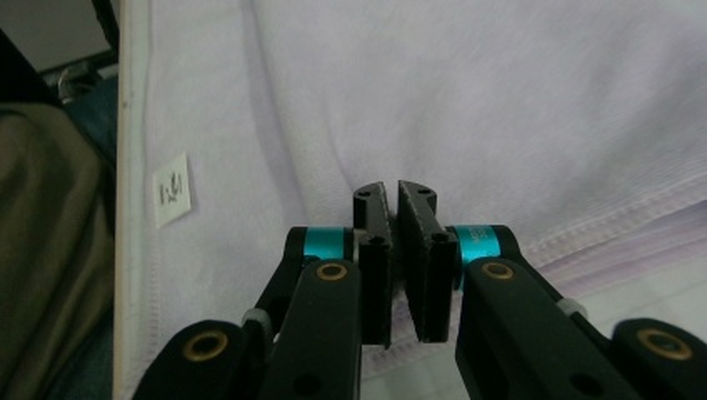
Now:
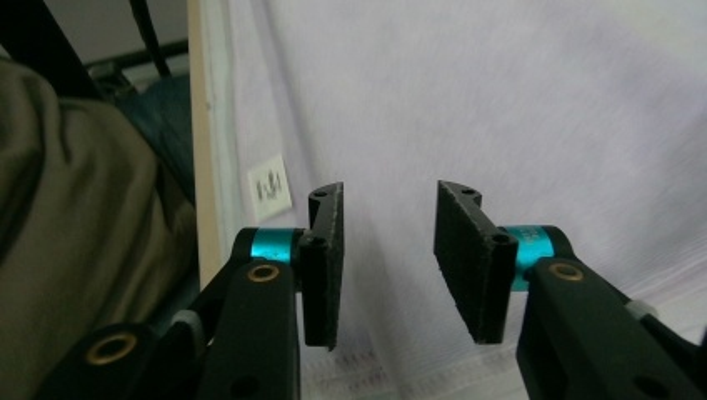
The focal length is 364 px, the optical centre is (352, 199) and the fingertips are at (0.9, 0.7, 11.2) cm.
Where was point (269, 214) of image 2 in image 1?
[169, 219]
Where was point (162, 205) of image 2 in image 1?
[106, 212]
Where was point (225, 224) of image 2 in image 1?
[131, 231]
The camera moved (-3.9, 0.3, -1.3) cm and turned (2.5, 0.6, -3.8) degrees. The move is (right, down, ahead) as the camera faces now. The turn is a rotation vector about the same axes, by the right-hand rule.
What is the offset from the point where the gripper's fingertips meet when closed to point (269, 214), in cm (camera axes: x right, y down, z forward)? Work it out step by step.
Match in image 1: (169, 219)
Lens distortion: small
Corrected for the turn = (169, 219) rotated by (-2.5, -0.6, 3.8) degrees = (162, 223)
Disparity in x = 162 - 269 = -107 px
Pixels from centre = 162 - 352 = -190 px
Depth = (focal length * move right - pixels from centre * move ahead) / disparity = (364 * (-3.9) - (-190) * (-1.3)) / (-107) = (-1419.6 - 247) / (-107) = -1666.6 / (-107) = 15.6 cm
Right of the camera = (x - centre x) * depth / focal length = (269 - 352) * 15.6 / 364 = -3.6 cm
Down from the camera = (y - centre y) * depth / focal length = (214 - 199) * 15.6 / 364 = 0.6 cm
Offset = (right, down, depth) - fingertips = (-3.6, 0.6, 15.6) - (0.9, 0.7, 11.2) = (-4.5, -0.1, 4.4) cm
Between the fingers? no
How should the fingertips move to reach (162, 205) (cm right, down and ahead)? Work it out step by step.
Match in image 1: (106, 212)
Lens distortion: small
Corrected for the turn = (106, 212) rotated by (-2.5, -0.6, 3.8) degrees = (99, 211)
Disparity in x = 99 - 162 = -63 px
Pixels from centre = 99 - 352 = -253 px
Depth = (focal length * move right - pixels from centre * move ahead) / disparity = (364 * (-3.9) - (-253) * (-1.3)) / (-63) = (-1419.6 - 328.9) / (-63) = -1748.5 / (-63) = 27.8 cm
Right of the camera ~ -14.7 cm
Down from the camera ~ 0.5 cm
Offset = (right, down, depth) - fingertips = (-14.7, 0.5, 27.8) - (0.9, 0.7, 11.2) = (-15.6, -0.2, 16.6) cm
Between the fingers? no
